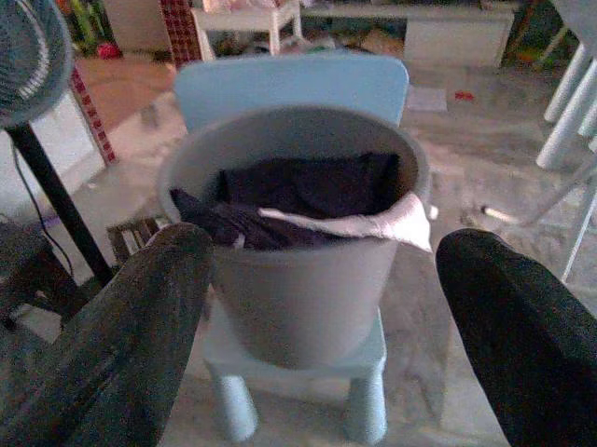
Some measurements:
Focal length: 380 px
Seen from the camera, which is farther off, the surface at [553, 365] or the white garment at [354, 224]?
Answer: The white garment at [354, 224]
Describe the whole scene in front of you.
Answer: You are facing a grey bucket of fabric set on a small light blue chair, with your dark gripper fingers on either side. A fan is at the left edge, and the legs of white furniture are at the right. The floor behind is pale and shiny, with some clutter towards the back of the room.
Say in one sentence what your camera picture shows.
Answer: A grey bucket holding dark and whitish cloth stands on a light blue plastic chair, with two dark gripper fingers in the foreground.
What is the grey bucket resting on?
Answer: A light blue chair
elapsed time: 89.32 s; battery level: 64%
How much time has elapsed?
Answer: 89.32 s
